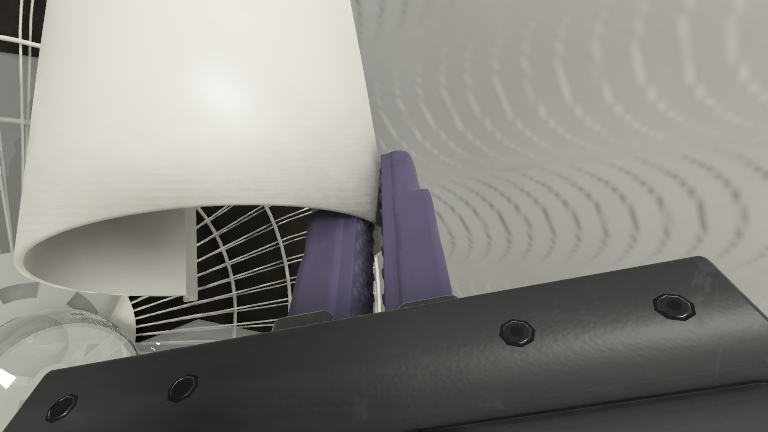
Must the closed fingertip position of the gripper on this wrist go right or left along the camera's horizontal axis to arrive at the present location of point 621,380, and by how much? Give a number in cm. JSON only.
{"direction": "right", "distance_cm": 3.1}

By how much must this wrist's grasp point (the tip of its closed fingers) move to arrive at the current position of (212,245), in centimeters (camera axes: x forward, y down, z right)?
(14.6, 3.4, -11.9)

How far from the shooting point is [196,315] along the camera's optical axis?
275 millimetres

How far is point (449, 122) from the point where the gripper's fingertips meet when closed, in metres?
0.264

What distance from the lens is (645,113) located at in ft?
1.013

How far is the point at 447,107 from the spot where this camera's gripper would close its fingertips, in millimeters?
256

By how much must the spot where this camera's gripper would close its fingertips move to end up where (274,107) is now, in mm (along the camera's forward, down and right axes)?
(-47, -14, -25)

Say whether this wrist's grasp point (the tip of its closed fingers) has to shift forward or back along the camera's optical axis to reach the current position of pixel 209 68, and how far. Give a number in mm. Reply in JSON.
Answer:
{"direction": "back", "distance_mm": 50}

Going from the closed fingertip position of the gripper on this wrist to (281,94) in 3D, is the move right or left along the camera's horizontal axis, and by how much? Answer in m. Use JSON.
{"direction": "left", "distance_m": 0.024}

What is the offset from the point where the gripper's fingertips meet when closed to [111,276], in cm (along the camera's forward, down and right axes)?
(0.4, 3.5, -9.9)

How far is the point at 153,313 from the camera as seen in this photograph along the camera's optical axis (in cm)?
25.6

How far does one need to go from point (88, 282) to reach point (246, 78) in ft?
0.326

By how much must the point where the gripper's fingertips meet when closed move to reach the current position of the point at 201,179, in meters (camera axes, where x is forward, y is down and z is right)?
(-0.060, 0.005, -0.037)

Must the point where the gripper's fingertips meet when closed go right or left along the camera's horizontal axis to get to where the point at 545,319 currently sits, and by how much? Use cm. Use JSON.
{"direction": "right", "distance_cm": 2.5}

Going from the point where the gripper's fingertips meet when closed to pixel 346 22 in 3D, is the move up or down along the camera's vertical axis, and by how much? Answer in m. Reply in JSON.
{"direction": "up", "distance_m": 0.054}

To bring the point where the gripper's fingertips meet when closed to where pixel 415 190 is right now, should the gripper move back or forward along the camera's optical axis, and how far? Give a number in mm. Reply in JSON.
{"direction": "back", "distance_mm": 32}

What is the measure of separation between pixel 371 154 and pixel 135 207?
6.8 centimetres

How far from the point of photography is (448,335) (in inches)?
2.39

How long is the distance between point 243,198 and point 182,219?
0.111 metres

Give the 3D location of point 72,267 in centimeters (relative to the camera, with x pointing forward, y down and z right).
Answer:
(14.1, 1.7, -10.5)
